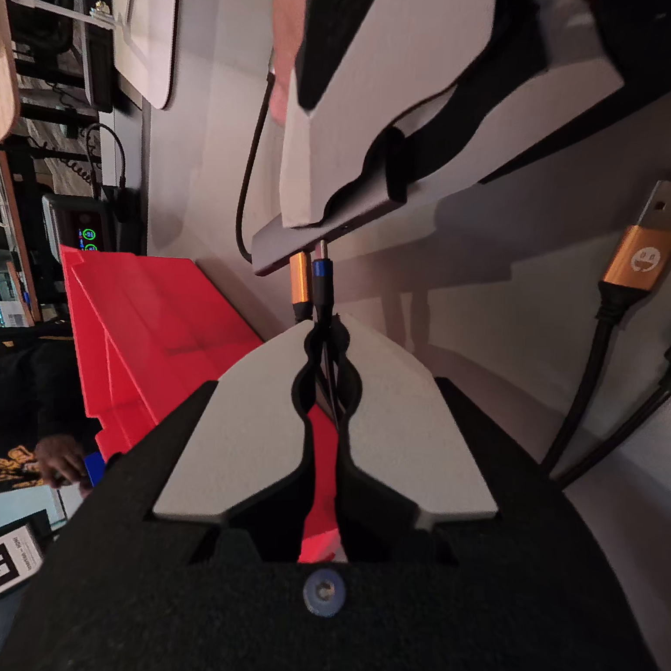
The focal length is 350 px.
Does the surface at (350, 371) lie farther from the camera than the hub located at (320, 239)? Answer yes or no. -> no
Identify the one closer to the camera: the surface at (339, 263) or the surface at (28, 199). -> the surface at (339, 263)
Which is the closer of the two, the surface at (189, 639) or the surface at (41, 388)? -> the surface at (189, 639)
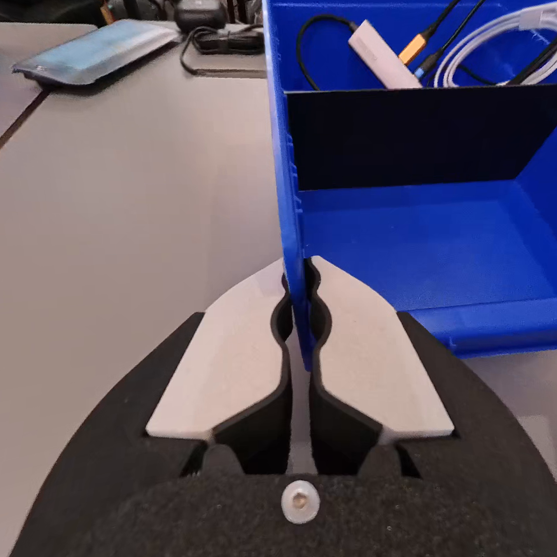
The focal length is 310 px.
Does the surface at (10, 125) lie farther from the camera than the black adapter located at (199, 12)? Answer yes or no. -> no
Identify the one closer to the camera: the black divider located at (417, 137) or the grey flat pouch located at (94, 53). -> the black divider
Which is the closer of the two, the surface at (307, 288) or the silver hub located at (380, 56)? -> the surface at (307, 288)
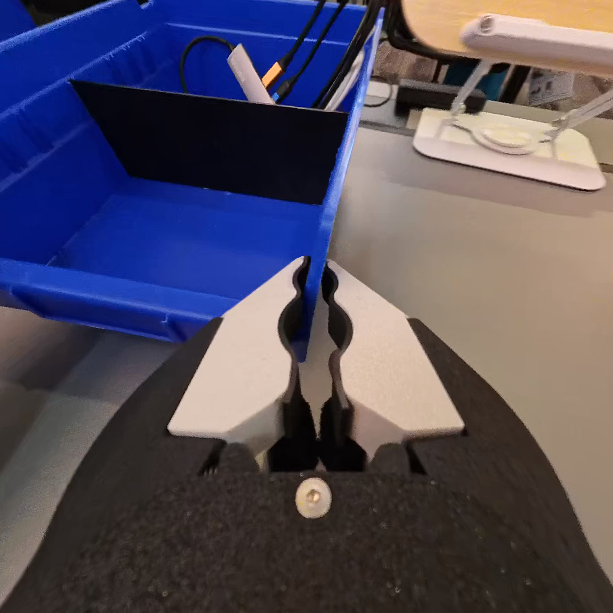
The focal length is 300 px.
Does the white stand located at (510, 151) lie farther from the camera than the surface at (201, 46)? Answer yes or no. -> yes
Identify the one closer to the camera: the hub located at (248, 76) or the surface at (283, 397). -> the surface at (283, 397)
Which is the closer of the two, the surface at (238, 189) or the surface at (284, 454)? -> the surface at (284, 454)
